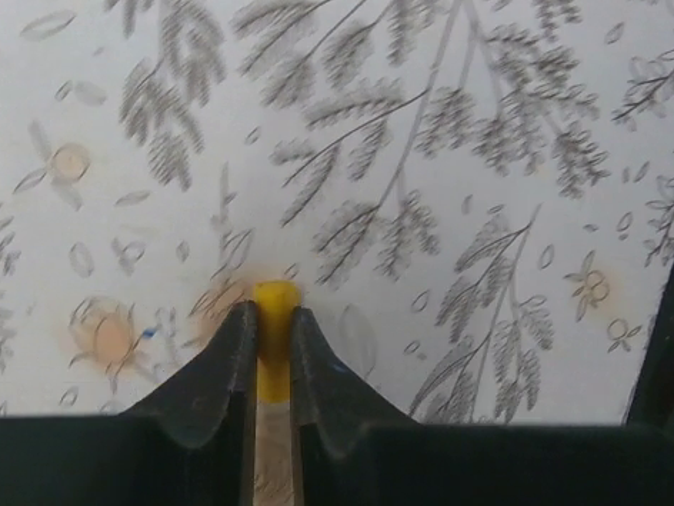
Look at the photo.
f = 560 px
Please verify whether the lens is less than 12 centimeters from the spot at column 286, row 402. no
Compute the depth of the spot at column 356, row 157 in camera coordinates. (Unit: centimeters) 14.9 centimeters
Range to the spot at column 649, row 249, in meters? 0.164 meters
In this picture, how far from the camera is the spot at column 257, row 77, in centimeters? 14.2 centimeters
